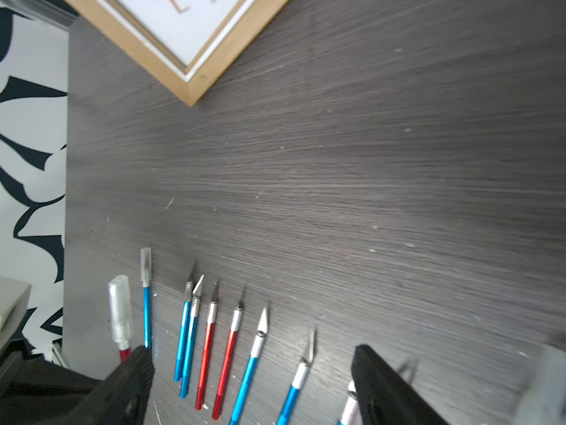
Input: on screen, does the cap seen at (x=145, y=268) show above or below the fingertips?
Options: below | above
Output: above
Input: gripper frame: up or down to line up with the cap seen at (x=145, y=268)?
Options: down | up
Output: down
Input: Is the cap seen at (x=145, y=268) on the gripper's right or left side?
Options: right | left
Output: left
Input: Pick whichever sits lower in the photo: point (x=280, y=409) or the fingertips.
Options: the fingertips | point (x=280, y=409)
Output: point (x=280, y=409)
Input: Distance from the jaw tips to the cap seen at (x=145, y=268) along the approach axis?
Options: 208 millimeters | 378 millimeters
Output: 208 millimeters
